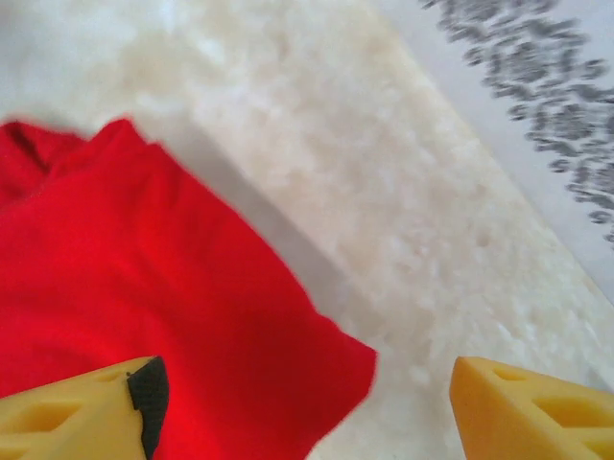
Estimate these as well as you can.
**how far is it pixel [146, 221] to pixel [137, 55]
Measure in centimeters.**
approx 12.9 centimeters

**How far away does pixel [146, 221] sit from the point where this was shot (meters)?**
0.155 meters, roughly.

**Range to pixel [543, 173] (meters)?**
Depth: 0.334 meters.

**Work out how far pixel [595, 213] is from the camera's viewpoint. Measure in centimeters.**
About 32.8 centimeters.

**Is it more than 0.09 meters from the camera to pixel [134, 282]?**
yep

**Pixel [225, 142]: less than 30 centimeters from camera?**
yep

